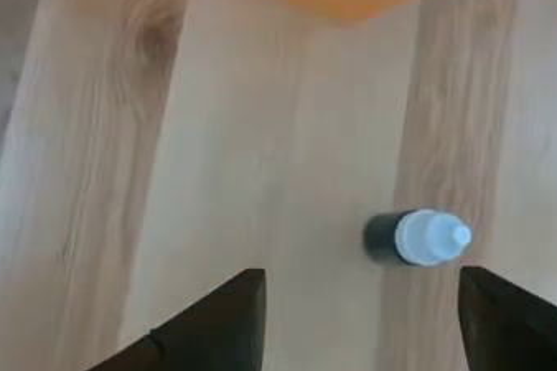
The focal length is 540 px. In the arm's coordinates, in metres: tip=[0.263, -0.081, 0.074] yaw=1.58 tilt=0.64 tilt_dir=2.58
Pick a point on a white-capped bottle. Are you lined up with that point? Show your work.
White-capped bottle: pixel (421, 236)
Spot straight below the gripper: (262, 295)
Gap right in the picture ≈ 0.039 m
Gap up in the picture ≈ 0.018 m
Picture right, in the arm's axes = (cos(yaw), sin(yaw)) = (cos(1.58), sin(1.58)) = (-0.009, 1.000)
Picture up, in the arm's axes = (-sin(yaw), cos(yaw)) = (-1.000, -0.009)
Move = gap right × picture right + gap up × picture up = 0.039 × (-0.009, 1.000) + 0.018 × (-1.000, -0.009) = (-0.018, 0.039) m
Target = tip + move = (0.263, -0.081) + (-0.018, 0.039) = (0.245, -0.042) m
Distance to move = √((-0.018)² + 0.039²) = 0.043 m
Lined up (within 0.02 m)? 0.043 ≥ 0.02, so no
